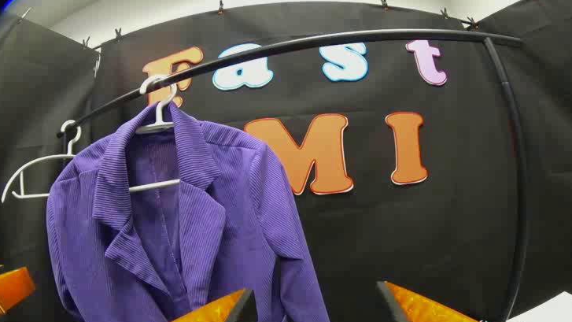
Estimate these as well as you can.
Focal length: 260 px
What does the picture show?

A purple jacket hangs on a white hanger from a dark rail, beside an empty hanger, in front of a black backdrop with colourful letters.

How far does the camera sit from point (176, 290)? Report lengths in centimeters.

36.0

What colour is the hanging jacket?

Purple

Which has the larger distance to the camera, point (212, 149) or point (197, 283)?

point (212, 149)

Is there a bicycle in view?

No, there isn't.

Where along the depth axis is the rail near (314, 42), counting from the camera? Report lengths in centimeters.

31.2

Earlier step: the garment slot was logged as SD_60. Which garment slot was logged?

The garment slot was logged as SD_60.

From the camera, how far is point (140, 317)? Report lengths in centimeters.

28.5

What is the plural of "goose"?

Geese

